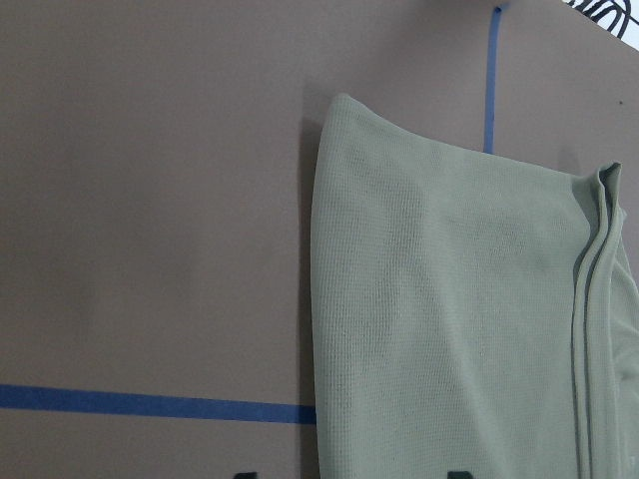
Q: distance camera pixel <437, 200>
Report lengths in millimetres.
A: 335 mm
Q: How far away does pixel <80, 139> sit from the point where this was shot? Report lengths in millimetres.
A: 236 mm
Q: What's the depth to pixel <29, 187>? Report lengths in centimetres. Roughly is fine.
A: 22 cm
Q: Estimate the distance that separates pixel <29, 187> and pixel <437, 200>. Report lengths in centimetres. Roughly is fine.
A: 25 cm
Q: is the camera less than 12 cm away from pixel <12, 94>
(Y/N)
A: N
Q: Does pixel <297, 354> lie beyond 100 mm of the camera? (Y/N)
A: Y
